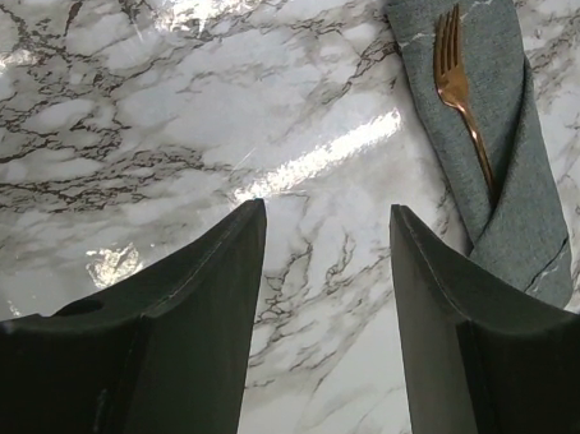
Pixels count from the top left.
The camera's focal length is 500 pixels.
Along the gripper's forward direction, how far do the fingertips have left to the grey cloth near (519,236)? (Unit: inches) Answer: 3.5 inches from the fingertips.
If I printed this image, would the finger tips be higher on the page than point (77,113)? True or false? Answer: False.
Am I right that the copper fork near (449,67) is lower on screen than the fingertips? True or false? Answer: False.
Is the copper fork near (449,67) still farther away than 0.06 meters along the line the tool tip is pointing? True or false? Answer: true
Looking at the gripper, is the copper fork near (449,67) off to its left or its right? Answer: From what I can see, right.
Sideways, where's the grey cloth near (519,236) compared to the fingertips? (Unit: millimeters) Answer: Roughly 121 millimeters to the right.
